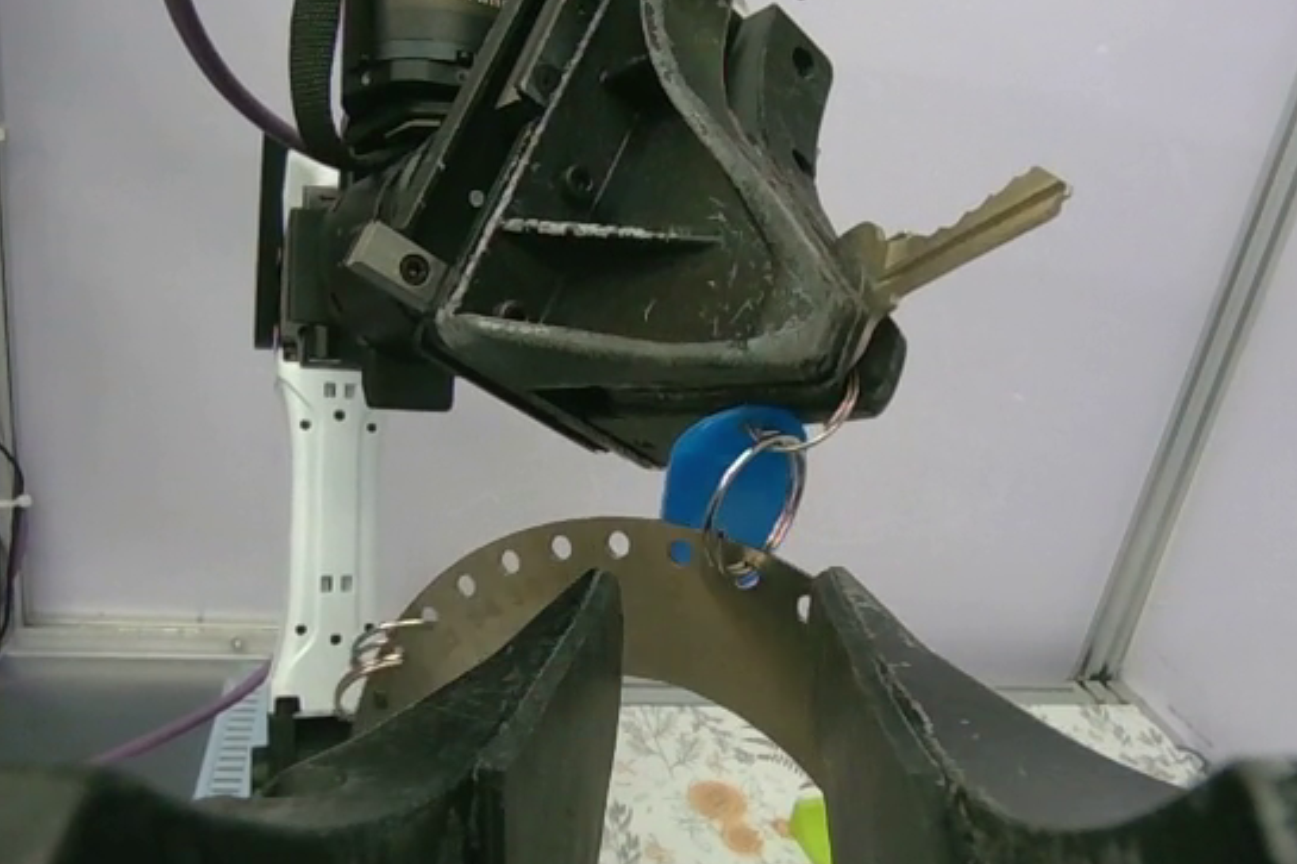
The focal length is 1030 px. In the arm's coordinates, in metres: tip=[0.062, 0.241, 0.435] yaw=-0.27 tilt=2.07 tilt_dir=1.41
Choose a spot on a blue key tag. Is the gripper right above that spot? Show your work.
Blue key tag: pixel (719, 434)
Spot straight below the gripper: (713, 590)
Error right in the picture ≈ -0.003 m
Error up in the picture ≈ 0.004 m
Picture right, in the arm's axes = (cos(yaw), sin(yaw)) = (cos(-0.27), sin(-0.27)) = (0.964, -0.267)
Picture up, in the arm's axes = (-sin(yaw), cos(yaw)) = (0.267, 0.964)
Move = error right * picture right + error up * picture up = -0.003 * (0.964, -0.267) + 0.004 * (0.267, 0.964) = (-0.002, 0.005) m
New position = tip + move = (0.062, 0.241) + (-0.002, 0.005) = (0.060, 0.246) m
Length of the move = sqrt((-0.002)^2 + 0.005^2) = 0.005 m
Lined up (within 0.02 m)? 0.005 < 0.02, so yes
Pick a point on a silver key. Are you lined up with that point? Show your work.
Silver key: pixel (907, 260)
Spot straight below the gripper: (713, 590)
Error right in the picture ≈ 0.017 m
Error up in the picture ≈ 0.005 m
Picture right, in the arm's axes = (cos(yaw), sin(yaw)) = (cos(-0.27), sin(-0.27)) = (0.964, -0.267)
Picture up, in the arm's axes = (-sin(yaw), cos(yaw)) = (0.267, 0.964)
Move = error right * picture right + error up * picture up = 0.017 * (0.964, -0.267) + 0.005 * (0.267, 0.964) = (0.018, 0.000) m
New position = tip + move = (0.062, 0.241) + (0.018, 0.000) = (0.080, 0.241) m
Length of the move = sqrt(0.018^2 + 0.000^2) = 0.018 m
Lined up (within 0.02 m)? 0.018 < 0.02, so yes
